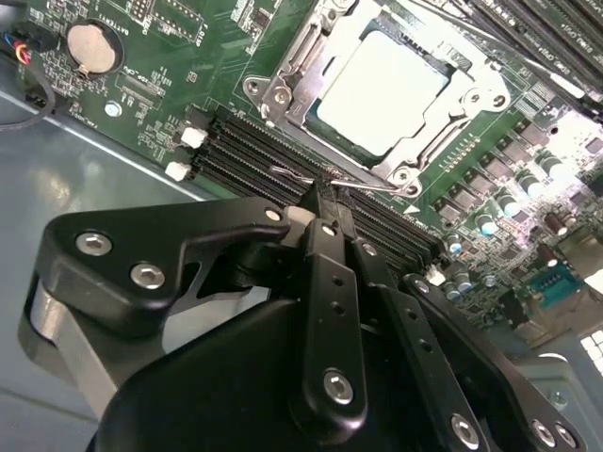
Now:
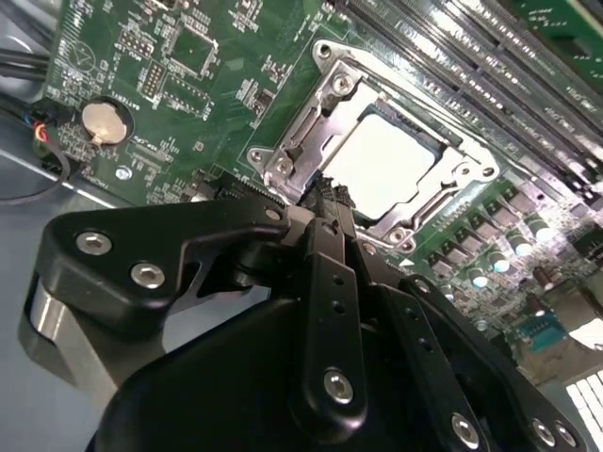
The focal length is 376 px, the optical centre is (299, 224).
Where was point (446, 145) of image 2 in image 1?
[454, 68]
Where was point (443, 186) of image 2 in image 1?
[451, 118]
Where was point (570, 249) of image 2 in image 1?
[585, 191]
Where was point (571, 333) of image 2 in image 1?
[586, 280]
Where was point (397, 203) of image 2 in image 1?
[402, 138]
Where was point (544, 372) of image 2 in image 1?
[557, 327]
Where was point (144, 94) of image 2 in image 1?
[133, 16]
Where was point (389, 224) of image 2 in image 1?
[394, 163]
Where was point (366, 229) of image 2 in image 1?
[370, 169]
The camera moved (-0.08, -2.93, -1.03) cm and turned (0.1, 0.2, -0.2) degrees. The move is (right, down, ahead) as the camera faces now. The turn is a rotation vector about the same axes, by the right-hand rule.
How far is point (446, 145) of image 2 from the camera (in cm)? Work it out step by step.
In image 1: (454, 68)
Lens distortion: small
Corrected for the turn = (454, 68) rotated by (-0.1, -0.2, 0.2) degrees = (453, 70)
Shift in y = 70 - 145 = -75 px
Pixels from centre = 70 - 224 = -154 px
Depth = (focal length * move down - pixels from centre * move ahead) / shift = (376 * (-2.93) - (-154) * (-1.03)) / (-75) = (-1101.68 - 158.62) / (-75) = -1260.3 / (-75) = 16.8 cm
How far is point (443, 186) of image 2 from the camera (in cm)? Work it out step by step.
In image 1: (451, 118)
Lens distortion: small
Corrected for the turn = (451, 118) rotated by (-0.1, -0.2, 0.2) degrees = (450, 119)
Shift in y = 119 - 186 = -67 px
Pixels from centre = 119 - 224 = -105 px
Depth = (focal length * move down - pixels from centre * move ahead) / shift = (376 * (-2.93) - (-105) * (-1.03)) / (-67) = (-1101.68 - 108.15) / (-67) = -1209.83 / (-67) = 18.1 cm
